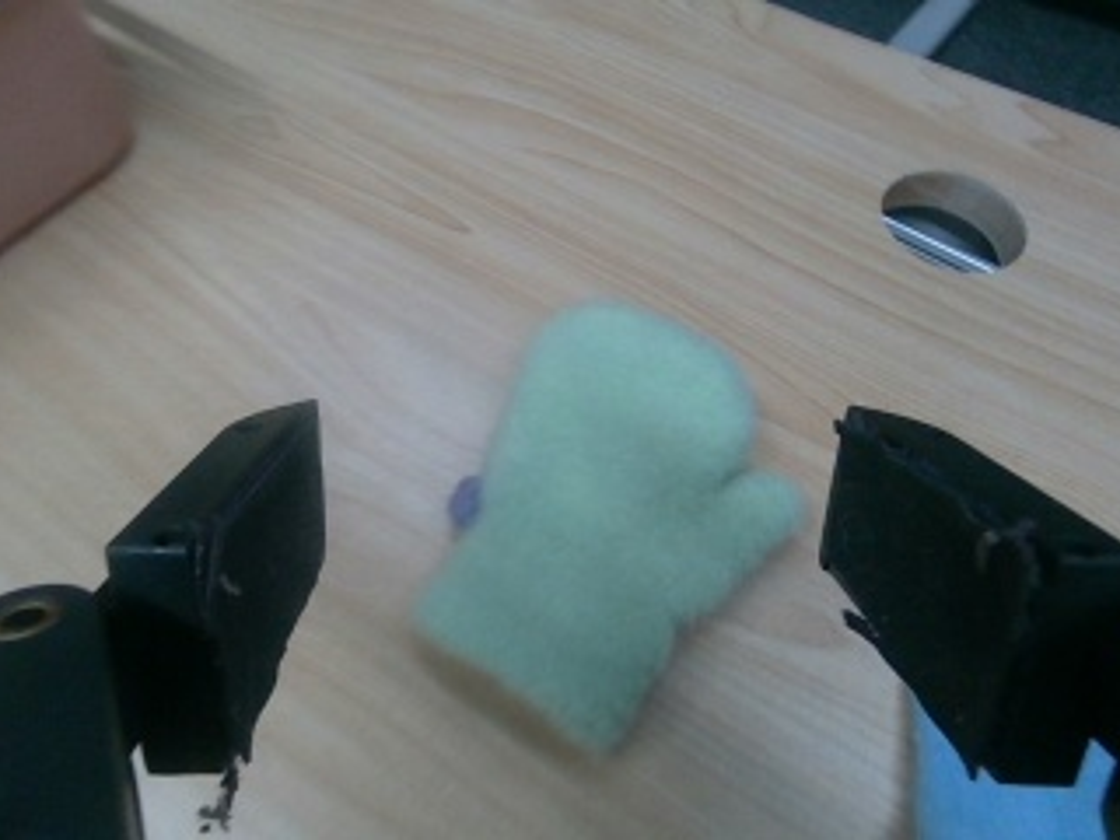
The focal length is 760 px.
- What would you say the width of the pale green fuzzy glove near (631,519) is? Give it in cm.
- 7.1cm
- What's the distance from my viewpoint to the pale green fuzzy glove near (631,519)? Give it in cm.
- 19.4cm
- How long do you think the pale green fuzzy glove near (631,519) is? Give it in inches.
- 4.2in
